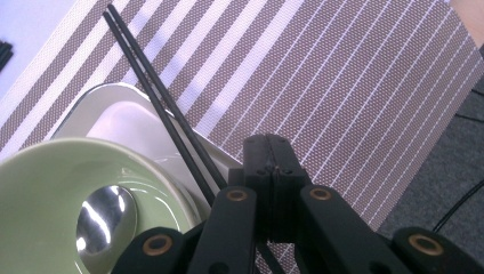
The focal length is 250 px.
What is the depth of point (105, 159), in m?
0.14
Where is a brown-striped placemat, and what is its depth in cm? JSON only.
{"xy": [347, 75], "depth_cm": 17.1}
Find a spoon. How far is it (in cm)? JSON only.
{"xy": [107, 216], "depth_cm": 14.9}
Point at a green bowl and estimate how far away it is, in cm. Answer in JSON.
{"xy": [59, 169], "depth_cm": 13.2}
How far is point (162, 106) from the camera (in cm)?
16.5
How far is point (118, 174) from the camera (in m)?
0.16
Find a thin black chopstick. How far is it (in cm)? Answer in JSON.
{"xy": [167, 122], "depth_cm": 16.0}
